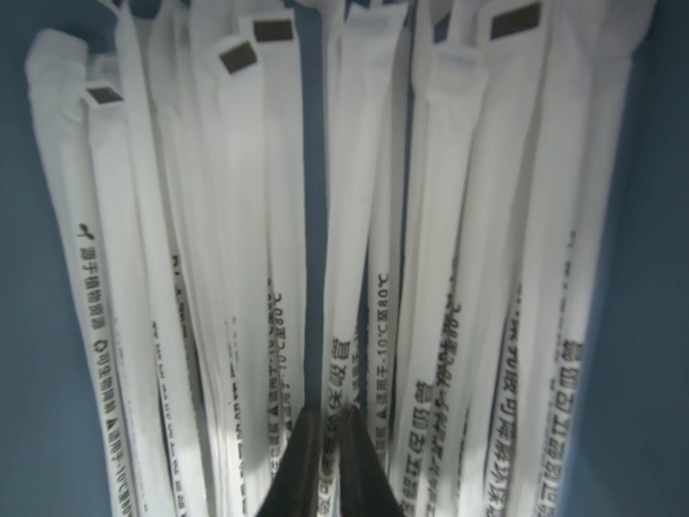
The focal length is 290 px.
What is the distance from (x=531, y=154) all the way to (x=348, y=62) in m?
0.051

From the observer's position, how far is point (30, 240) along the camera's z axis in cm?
8.5

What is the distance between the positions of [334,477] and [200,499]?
52mm

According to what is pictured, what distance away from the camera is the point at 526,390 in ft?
0.281

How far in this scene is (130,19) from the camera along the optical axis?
74 mm

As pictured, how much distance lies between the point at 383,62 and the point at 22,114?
10.4 centimetres

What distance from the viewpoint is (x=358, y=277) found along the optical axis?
0.271 feet

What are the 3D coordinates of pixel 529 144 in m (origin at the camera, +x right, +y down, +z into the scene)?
(0.046, -0.027, 0.076)

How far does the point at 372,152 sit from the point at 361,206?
13 mm

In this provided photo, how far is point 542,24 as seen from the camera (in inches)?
2.71

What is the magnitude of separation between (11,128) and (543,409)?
171 millimetres

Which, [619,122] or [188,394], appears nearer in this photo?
[619,122]

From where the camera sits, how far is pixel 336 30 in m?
0.073

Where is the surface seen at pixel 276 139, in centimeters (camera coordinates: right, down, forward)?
(-1.9, -3.1, 7.9)

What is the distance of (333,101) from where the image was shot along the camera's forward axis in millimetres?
77

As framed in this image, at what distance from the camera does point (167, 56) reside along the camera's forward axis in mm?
76

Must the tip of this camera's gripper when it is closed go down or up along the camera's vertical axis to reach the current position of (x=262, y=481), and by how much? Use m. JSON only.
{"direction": "down", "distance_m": 0.021}

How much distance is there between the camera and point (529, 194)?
0.256ft

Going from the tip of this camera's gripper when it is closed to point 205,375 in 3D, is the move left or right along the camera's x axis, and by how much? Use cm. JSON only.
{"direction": "left", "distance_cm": 4.1}

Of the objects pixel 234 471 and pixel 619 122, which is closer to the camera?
pixel 619 122

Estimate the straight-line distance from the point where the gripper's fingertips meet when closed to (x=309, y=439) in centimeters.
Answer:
2.0

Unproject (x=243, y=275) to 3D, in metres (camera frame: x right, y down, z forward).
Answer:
(-0.030, 0.005, 0.083)

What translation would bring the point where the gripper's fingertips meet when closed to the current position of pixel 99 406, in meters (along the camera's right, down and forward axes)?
(-0.082, -0.001, 0.002)

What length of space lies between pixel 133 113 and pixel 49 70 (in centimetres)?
2.7
